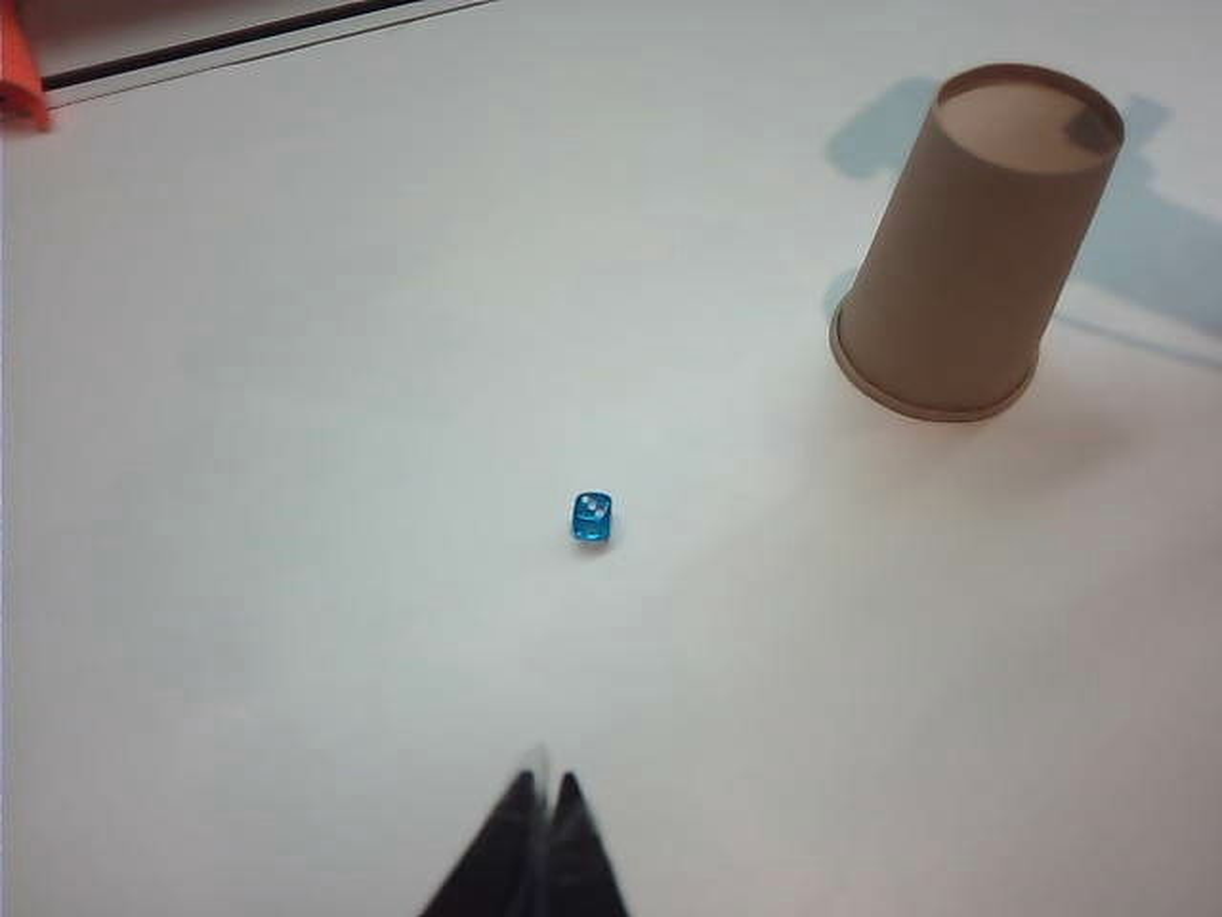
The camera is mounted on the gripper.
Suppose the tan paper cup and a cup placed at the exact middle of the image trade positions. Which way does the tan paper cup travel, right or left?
left
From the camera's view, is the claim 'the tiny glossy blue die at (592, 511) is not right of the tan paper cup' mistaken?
no
